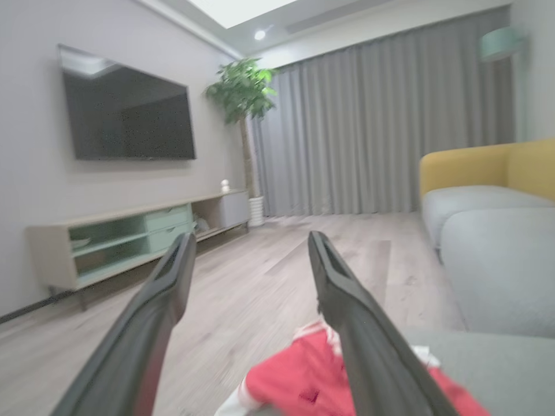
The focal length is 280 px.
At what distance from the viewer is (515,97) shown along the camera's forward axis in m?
3.01

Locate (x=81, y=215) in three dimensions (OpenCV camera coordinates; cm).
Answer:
(-134.4, 5.1, 180.5)

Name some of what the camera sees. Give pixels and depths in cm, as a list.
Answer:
- low TV cabinet (135, 237): 184.6 cm
- potted plant (243, 96): 319.7 cm

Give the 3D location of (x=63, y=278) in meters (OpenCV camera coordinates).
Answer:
(-1.205, 0.398, 1.450)

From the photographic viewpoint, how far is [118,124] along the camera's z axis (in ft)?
6.64

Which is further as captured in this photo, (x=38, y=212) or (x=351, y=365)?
(x=38, y=212)

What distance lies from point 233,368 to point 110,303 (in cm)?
102.3

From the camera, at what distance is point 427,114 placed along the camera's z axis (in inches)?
133.27

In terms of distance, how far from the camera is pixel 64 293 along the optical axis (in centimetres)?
168.1

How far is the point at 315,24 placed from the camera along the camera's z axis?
3.54 metres

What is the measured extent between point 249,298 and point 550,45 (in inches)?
115.31

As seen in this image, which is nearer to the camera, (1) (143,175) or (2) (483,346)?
(2) (483,346)

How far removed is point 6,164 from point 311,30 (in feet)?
11.63

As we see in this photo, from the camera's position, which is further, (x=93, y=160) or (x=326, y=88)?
(x=326, y=88)

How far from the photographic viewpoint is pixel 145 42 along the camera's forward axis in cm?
239.0

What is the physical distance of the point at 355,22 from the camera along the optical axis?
3460mm

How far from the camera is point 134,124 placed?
216.0 centimetres

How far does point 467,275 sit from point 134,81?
96.94 inches
